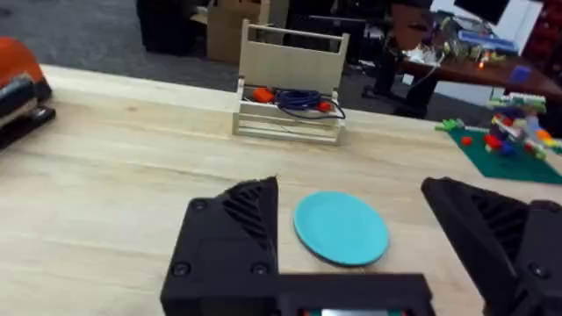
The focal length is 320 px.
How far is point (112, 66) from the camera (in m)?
2.809
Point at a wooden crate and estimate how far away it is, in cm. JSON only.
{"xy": [290, 83], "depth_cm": 59.2}
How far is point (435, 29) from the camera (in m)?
1.513
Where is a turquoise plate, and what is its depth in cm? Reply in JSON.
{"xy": [341, 229], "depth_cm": 38.8}
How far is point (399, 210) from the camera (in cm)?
43.7
